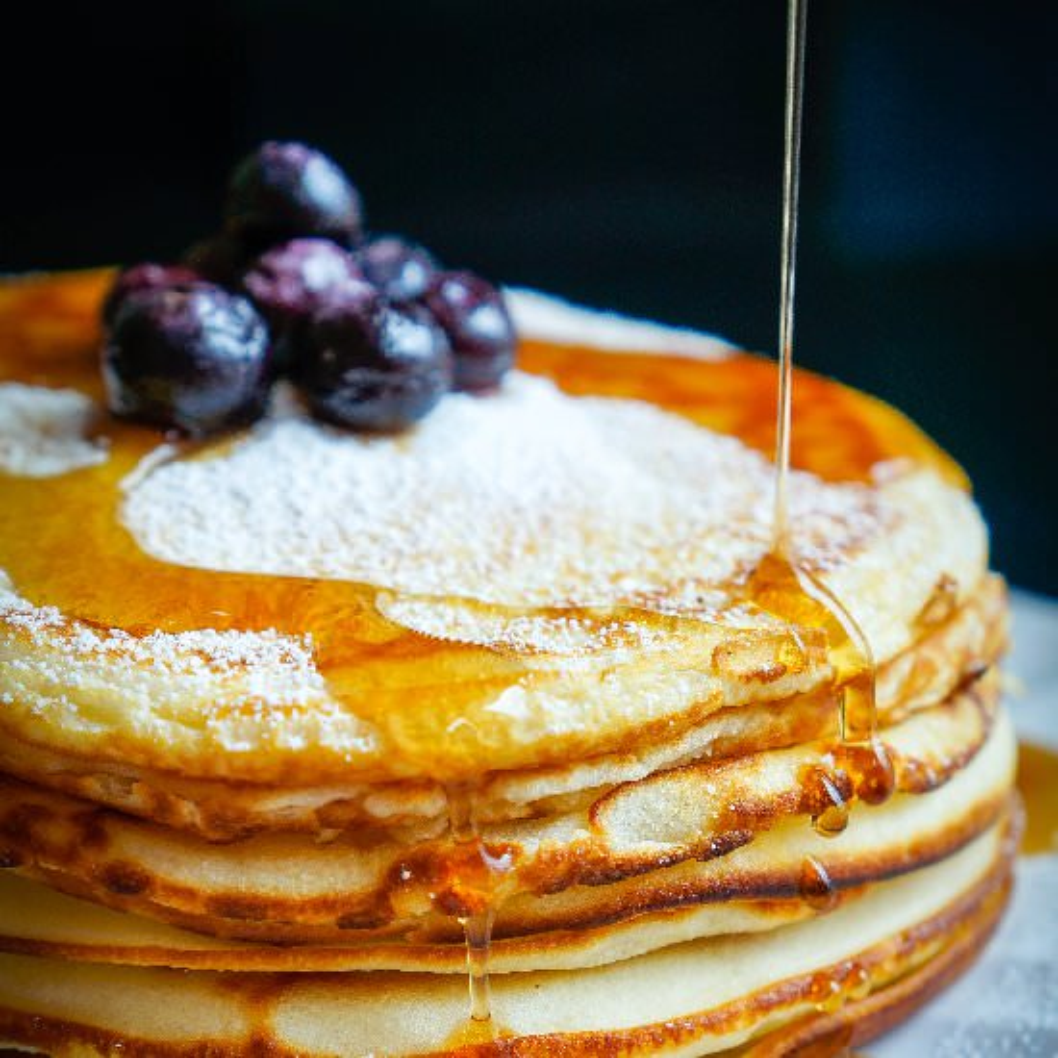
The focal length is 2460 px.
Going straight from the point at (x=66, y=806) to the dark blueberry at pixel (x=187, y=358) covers 5 centimeters.
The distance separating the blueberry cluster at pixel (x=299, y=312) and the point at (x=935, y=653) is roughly 7 centimeters.
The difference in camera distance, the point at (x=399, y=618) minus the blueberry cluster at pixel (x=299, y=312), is -4 centimeters.
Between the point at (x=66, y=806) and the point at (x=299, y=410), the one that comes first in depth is the point at (x=66, y=806).
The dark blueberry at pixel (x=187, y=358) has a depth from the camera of 22 centimeters.
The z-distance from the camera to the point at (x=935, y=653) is 21 centimeters.
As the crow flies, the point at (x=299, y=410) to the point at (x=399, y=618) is 4 centimeters.
